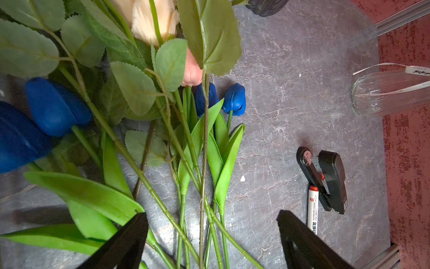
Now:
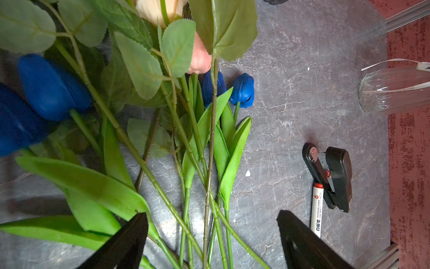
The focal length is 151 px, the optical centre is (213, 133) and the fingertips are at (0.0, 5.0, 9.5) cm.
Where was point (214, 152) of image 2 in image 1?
[208, 159]
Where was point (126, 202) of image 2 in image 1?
[124, 210]
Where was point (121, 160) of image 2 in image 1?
[119, 170]
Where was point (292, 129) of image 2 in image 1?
[286, 134]
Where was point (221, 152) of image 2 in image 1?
[215, 159]
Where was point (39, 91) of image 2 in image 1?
[43, 111]
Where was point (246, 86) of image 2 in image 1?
[238, 96]
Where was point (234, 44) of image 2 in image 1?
[222, 60]
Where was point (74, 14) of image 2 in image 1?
[75, 38]
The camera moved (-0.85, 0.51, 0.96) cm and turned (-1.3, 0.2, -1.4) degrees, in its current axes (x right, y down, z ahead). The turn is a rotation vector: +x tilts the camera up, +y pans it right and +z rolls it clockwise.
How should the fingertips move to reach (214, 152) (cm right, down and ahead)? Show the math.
Same point in image 1: (208, 159)
Lens distortion: small
Without the rotation = (208, 159) rotated by (1.3, -0.2, 1.4) degrees = (207, 155)
Shift in x = 207 - 214 = -7 px, too small to triangulate
Depth by eye ~ 18.5 cm
Right of the camera ~ 0.2 cm
Down from the camera ~ 2.1 cm
Offset = (right, down, depth) - fingertips = (0.2, 2.1, 18.5) - (0.0, 5.0, 9.5) = (0.2, -2.9, 9.0) cm
Is that point where the fingertips would close? no
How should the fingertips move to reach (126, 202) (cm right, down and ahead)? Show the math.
Same point in image 1: (124, 210)
Lens distortion: small
Without the rotation = (124, 210) rotated by (1.3, -0.2, 1.4) degrees = (122, 204)
Shift in x = 122 - 126 = -4 px, too small to triangulate
Depth by eye ~ 12.8 cm
Right of the camera ~ -7.3 cm
Down from the camera ~ 5.5 cm
Offset = (right, down, depth) - fingertips = (-7.3, 5.5, 12.8) - (0.0, 5.0, 9.5) = (-7.3, 0.5, 3.3) cm
Is that point where the fingertips would close? no
